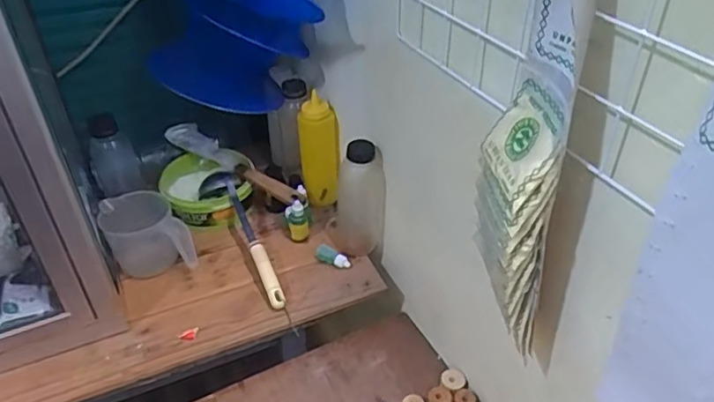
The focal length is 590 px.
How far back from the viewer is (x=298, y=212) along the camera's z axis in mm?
923

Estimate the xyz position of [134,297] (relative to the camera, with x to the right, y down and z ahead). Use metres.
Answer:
(-0.327, 0.142, 0.863)

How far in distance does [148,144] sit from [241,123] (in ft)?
0.553

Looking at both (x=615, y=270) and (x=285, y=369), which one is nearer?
(x=615, y=270)

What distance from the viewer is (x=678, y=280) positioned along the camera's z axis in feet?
1.355

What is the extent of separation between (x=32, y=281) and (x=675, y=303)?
0.772 m

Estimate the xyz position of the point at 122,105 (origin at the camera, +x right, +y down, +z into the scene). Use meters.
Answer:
(-0.394, -0.160, 0.983)

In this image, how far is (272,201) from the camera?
39.62 inches

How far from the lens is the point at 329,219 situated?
3.305 feet

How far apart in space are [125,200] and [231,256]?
0.591 ft

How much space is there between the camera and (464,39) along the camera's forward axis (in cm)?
61.6

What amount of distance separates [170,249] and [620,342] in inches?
25.70

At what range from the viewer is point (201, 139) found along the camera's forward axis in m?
1.042

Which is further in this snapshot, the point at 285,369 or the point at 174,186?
the point at 174,186

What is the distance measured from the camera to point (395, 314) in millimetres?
963

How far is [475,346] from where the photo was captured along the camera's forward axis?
2.784ft

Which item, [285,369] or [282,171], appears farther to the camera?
[282,171]

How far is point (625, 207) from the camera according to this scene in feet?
1.737

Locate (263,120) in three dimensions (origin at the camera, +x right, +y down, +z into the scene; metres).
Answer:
(-0.170, -0.146, 1.063)

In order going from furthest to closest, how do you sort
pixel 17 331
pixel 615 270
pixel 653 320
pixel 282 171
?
pixel 282 171 > pixel 17 331 > pixel 615 270 > pixel 653 320

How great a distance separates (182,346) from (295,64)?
1.621 ft

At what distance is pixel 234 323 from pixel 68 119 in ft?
1.328

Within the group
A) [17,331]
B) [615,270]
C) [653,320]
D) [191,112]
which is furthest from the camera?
[191,112]
